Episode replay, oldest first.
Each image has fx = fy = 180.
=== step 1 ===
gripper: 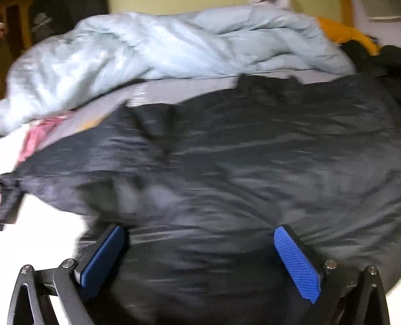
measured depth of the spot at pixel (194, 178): 15.6 cm
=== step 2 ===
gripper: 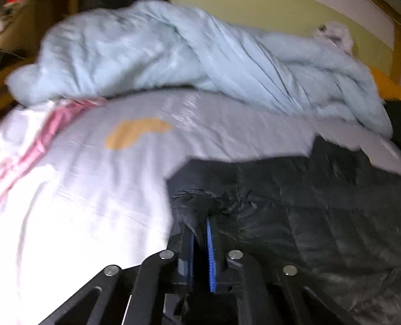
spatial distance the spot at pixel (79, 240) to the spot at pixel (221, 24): 57.3 cm
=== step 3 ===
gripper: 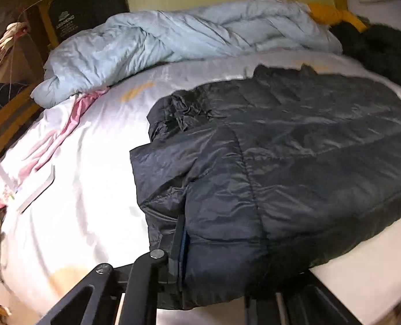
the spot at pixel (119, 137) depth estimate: 31.4 cm
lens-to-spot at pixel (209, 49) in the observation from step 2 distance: 42.5 cm
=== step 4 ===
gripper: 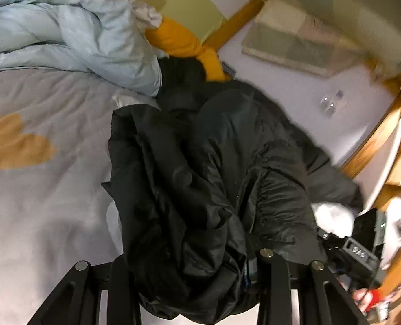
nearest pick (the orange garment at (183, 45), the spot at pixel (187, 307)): the spot at pixel (187, 307)
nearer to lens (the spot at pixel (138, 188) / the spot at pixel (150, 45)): the spot at pixel (138, 188)
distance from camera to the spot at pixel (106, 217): 18.2 cm
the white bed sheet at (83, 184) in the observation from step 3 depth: 23.7 cm
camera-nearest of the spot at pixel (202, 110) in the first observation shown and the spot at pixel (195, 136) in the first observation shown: the spot at pixel (195, 136) in the first observation shown
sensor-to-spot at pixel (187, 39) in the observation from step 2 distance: 42.0 cm
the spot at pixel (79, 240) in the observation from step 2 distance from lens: 14.4 cm
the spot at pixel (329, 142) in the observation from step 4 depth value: 64.8 cm
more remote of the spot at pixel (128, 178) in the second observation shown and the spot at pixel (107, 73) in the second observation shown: the spot at pixel (107, 73) in the second observation shown
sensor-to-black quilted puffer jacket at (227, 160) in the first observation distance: 16.7 cm
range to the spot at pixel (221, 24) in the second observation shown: 39.1 cm
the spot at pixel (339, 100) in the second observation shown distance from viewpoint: 46.7 cm
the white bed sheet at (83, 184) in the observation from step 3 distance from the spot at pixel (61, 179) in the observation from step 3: 7.9 cm
